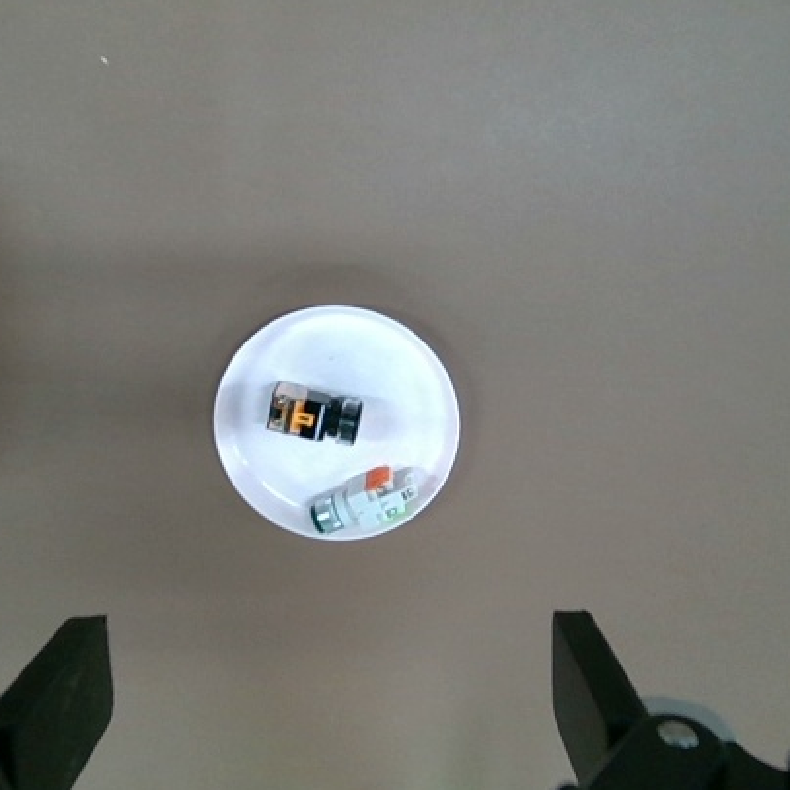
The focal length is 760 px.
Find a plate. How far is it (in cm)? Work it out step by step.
Location: (333, 349)
Opposite edges: (215, 423), (458, 423)
Apparent size = 458 − 215 = 243 px
Physical size ≈ 18.5 cm
Depth = focal length × physical size / apparent size = 760 × 18.5 / 243 = 57.9 cm
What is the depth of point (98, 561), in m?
0.616
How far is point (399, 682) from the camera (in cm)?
63.4
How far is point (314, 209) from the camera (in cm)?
54.9
